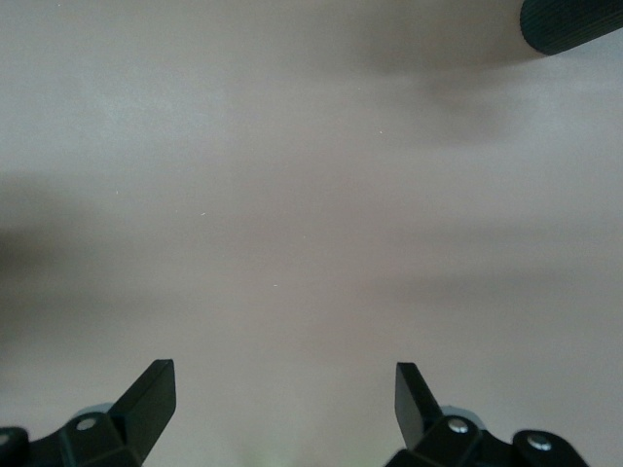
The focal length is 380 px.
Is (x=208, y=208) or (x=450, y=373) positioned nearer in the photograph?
(x=208, y=208)

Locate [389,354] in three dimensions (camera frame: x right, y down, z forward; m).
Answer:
(0.121, 0.191, 0.601)

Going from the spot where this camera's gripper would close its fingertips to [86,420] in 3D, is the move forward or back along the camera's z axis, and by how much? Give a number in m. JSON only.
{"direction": "back", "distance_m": 0.057}

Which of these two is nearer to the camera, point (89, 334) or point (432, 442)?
point (432, 442)

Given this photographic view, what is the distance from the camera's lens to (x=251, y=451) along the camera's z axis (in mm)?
644

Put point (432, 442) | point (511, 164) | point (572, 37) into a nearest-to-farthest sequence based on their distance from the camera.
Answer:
point (432, 442) → point (572, 37) → point (511, 164)

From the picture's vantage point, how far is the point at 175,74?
51.6 centimetres

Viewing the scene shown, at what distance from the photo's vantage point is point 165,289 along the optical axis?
58.3 cm

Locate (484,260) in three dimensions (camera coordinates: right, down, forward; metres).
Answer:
(0.257, 0.038, 0.566)

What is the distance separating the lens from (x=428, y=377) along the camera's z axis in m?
0.609

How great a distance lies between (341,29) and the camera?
0.501m

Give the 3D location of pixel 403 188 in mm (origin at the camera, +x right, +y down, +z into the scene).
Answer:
(129, -68, 545)

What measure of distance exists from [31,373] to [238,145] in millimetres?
514

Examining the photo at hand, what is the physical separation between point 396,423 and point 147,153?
1.911 feet

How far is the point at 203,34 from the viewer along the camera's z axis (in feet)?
1.656

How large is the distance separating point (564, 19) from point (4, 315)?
2.882ft

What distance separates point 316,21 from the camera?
1.638ft

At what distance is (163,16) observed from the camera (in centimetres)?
50.0

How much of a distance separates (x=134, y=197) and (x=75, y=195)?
3.51 inches

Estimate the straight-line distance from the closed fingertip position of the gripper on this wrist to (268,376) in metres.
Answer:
0.484

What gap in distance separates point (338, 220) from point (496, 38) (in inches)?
12.82

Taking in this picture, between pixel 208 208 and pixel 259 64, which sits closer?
pixel 259 64

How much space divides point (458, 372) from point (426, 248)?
216 mm

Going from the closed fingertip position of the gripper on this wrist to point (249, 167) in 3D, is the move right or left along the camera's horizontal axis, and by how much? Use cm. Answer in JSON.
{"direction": "left", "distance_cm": 8.1}

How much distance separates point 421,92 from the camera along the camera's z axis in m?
0.517

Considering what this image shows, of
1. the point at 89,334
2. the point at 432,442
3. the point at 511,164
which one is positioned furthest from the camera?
the point at 89,334

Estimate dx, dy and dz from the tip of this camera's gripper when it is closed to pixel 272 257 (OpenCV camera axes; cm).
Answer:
(-5.2, -2.6, 40.5)
